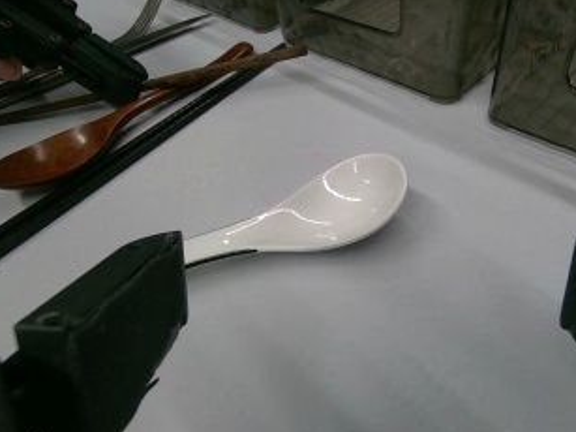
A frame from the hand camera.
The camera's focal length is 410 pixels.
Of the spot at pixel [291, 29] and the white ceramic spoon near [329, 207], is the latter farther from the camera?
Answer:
no
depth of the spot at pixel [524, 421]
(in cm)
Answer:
11.3 cm
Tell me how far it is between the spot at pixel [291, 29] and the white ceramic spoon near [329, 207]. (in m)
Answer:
0.174 m
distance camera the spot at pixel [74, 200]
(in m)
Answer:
0.224 m
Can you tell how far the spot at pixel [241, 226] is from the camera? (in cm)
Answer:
18.2 cm
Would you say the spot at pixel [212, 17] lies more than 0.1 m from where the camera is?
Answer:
yes
